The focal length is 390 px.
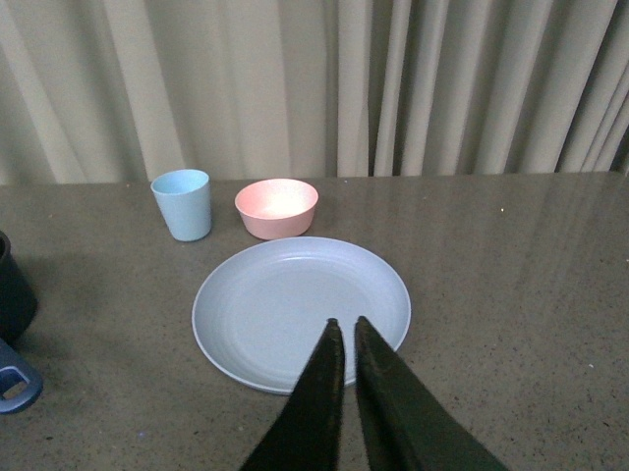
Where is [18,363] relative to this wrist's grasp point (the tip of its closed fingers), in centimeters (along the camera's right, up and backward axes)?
(-21.1, -6.3, -16.6)

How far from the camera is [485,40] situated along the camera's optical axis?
1.984ft

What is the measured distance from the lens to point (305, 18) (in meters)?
0.58

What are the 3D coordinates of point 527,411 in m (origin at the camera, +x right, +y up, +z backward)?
(0.180, -0.146, -0.329)

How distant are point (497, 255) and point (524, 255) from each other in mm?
36

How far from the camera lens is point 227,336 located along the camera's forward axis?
1.300 ft

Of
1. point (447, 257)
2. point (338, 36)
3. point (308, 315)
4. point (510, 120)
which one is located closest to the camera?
point (308, 315)

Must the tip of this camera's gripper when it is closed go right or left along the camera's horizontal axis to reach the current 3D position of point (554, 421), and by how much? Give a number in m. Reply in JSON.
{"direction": "right", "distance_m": 0.191}

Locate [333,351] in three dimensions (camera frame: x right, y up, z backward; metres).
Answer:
(0.004, -0.024, -0.083)

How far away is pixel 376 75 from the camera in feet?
2.06

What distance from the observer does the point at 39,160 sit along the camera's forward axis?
72.3 cm

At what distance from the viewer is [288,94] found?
631mm

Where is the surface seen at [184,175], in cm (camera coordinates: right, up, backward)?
(-18.7, 9.3, -56.2)

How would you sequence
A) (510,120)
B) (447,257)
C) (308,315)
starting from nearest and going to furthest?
1. (308,315)
2. (447,257)
3. (510,120)

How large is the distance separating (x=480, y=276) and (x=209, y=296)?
32.3 cm

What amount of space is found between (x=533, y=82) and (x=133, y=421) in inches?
28.76

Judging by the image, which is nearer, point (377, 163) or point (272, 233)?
point (272, 233)

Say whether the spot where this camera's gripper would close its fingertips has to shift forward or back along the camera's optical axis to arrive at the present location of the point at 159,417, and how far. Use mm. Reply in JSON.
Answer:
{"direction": "forward", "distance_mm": 228}

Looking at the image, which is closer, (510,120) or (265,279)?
(265,279)

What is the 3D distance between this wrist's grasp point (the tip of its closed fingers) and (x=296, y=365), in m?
0.28

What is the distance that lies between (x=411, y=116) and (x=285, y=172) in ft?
0.78

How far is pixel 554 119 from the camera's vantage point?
660 millimetres

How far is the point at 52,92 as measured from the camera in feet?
2.07

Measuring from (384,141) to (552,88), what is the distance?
0.938 ft

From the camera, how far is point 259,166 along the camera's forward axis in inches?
27.96

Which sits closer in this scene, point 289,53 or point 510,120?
point 289,53

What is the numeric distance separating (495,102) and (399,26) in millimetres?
226
